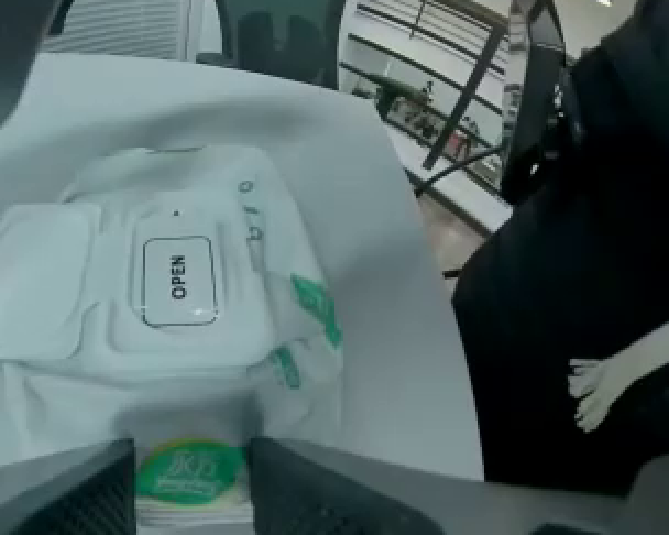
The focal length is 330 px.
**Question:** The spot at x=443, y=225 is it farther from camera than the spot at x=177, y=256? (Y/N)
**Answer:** Y

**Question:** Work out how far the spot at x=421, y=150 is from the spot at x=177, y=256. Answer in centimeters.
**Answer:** 212.2

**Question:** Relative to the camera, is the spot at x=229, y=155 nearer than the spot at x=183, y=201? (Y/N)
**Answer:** N

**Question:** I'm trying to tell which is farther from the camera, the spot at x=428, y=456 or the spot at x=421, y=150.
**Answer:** spot at x=421, y=150

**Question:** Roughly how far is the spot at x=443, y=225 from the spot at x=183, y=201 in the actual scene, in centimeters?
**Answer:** 195.4

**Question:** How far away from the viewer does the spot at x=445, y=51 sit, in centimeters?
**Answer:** 217.3

